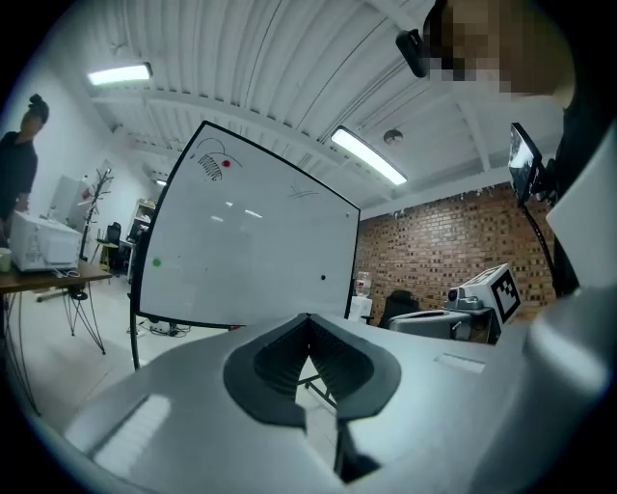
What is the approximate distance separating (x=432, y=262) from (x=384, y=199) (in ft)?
5.147

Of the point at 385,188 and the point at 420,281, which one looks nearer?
the point at 420,281

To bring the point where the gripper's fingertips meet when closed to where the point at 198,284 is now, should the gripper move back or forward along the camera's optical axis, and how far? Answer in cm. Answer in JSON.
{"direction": "forward", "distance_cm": 38.1}

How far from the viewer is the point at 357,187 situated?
2.719 meters

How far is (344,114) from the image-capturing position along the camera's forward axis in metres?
1.326

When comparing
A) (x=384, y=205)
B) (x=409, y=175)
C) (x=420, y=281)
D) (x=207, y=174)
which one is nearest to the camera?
(x=207, y=174)

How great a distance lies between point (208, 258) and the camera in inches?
20.54

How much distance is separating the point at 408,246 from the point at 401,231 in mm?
314

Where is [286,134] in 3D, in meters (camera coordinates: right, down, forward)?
(-0.284, -1.462, 1.642)

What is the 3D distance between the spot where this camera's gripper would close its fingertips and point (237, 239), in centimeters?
58.4

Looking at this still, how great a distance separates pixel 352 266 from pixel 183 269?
1017mm

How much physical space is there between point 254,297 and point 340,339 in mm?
650

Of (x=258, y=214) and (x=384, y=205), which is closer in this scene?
(x=258, y=214)

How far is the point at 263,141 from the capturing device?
6.378ft

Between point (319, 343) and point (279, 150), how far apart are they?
2631mm

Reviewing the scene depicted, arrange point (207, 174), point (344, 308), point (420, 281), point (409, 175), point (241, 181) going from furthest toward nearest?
1. point (409, 175)
2. point (420, 281)
3. point (344, 308)
4. point (241, 181)
5. point (207, 174)

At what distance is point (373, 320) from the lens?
7.340 ft

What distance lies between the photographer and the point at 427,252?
5.822 feet

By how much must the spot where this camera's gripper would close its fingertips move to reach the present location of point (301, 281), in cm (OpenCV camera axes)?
(-4.7, 14.4, 67.6)

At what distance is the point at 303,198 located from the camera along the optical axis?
0.812 metres

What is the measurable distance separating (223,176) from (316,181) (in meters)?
0.546

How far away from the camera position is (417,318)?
13.9 centimetres

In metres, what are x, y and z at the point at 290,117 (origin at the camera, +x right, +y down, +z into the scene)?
(-0.224, -1.625, 1.489)

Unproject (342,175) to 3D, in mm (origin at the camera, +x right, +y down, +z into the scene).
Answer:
(620, -1270, 2448)

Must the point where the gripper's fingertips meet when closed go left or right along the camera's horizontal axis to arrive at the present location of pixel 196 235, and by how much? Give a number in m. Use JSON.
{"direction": "left", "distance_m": 0.452}

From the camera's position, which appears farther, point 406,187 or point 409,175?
point 406,187

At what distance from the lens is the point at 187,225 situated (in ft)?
1.554
